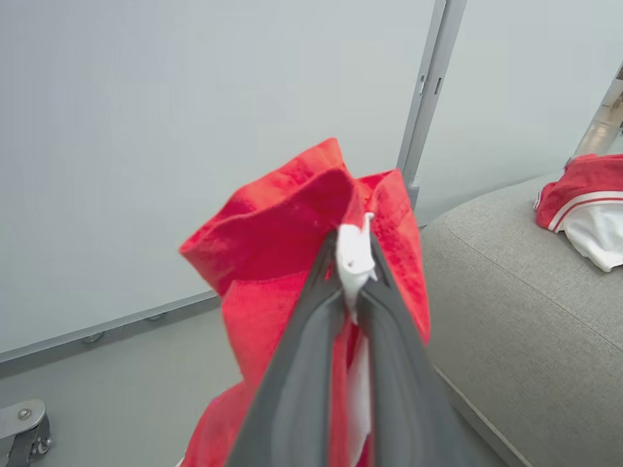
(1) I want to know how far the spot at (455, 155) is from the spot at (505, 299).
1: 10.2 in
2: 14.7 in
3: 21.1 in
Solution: 3
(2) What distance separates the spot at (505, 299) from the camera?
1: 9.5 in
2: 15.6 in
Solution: 2
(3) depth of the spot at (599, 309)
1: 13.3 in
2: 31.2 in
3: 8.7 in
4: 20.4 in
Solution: 1
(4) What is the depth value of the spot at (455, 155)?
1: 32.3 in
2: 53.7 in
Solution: 1
